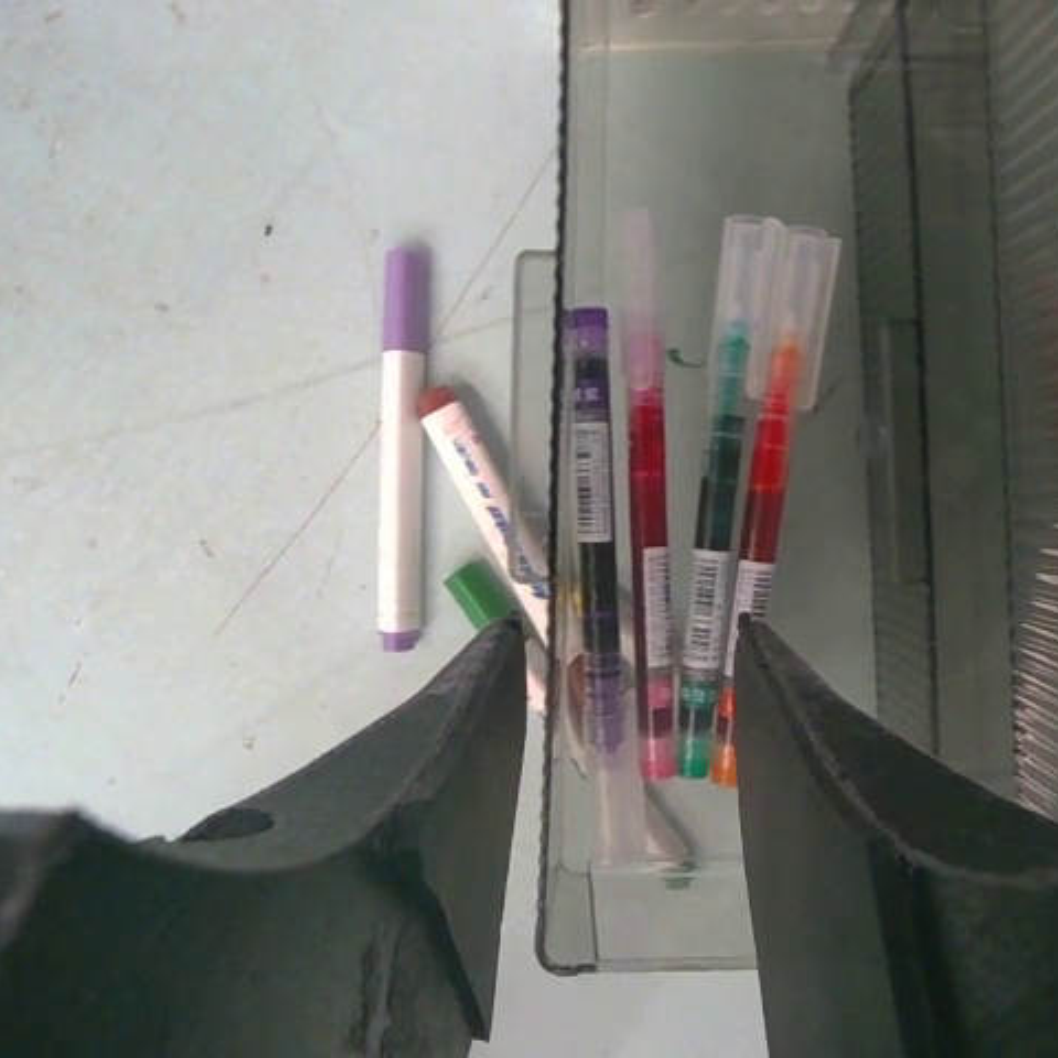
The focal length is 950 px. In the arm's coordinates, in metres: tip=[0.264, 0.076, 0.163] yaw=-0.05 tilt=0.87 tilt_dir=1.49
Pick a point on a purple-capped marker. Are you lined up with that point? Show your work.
Purple-capped marker: at (406, 263)
Spot straight below the gripper: (616, 591)
Offset right in the picture ≈ -0.062 m
Offset up in the picture ≈ 0.095 m
Picture right, in the arm's axes = (cos(yaw), sin(yaw)) = (cos(-0.05), sin(-0.05)) = (0.999, -0.050)
Picture up, in the arm's axes = (-sin(yaw), cos(yaw)) = (0.050, 0.999)
Move = offset right × picture right + offset up × picture up = -0.062 × (0.999, -0.050) + 0.095 × (0.050, 0.999) = (-0.057, 0.098) m
Goal = tip + move = (0.264, 0.076) + (-0.057, 0.098) = (0.207, 0.174) m
Distance to move = √((-0.057)² + 0.098²) = 0.113 m
Lined up (within 0.02 m)? 0.113 ≥ 0.02, so no
